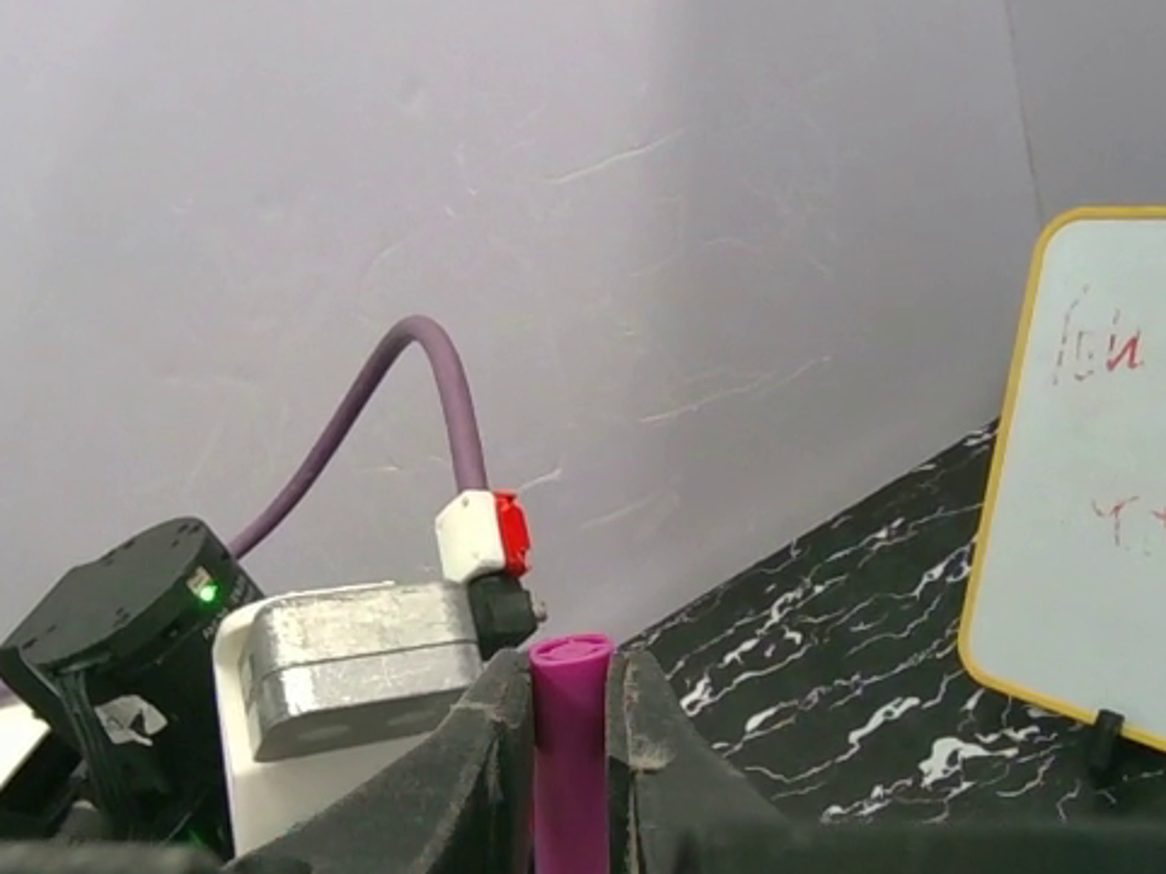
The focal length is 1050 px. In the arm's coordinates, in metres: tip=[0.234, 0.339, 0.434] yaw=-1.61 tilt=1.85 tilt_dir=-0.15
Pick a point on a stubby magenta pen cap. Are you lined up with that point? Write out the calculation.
Stubby magenta pen cap: pixel (569, 659)
Where the gripper would land if lowered vertically: below the image
Error right in the image ≈ 0.002 m
Error up in the image ≈ -0.004 m
Image right, in the arm's axes = (cos(yaw), sin(yaw)) = (cos(-1.61), sin(-1.61)) = (-0.039, -0.999)
Image up, in the arm's axes = (-sin(yaw), cos(yaw)) = (0.999, -0.039)
Move = error right × image right + error up × image up = 0.002 × (-0.039, -0.999) + (-0.004) × (0.999, -0.039) = (-0.004, -0.002) m
Target = tip + move = (0.234, 0.339) + (-0.004, -0.002) = (0.230, 0.337) m
Distance to move = √((-0.004)² + (-0.002)²) = 0.004 m
Lined up (within 0.02 m)? 0.004 < 0.02, so yes
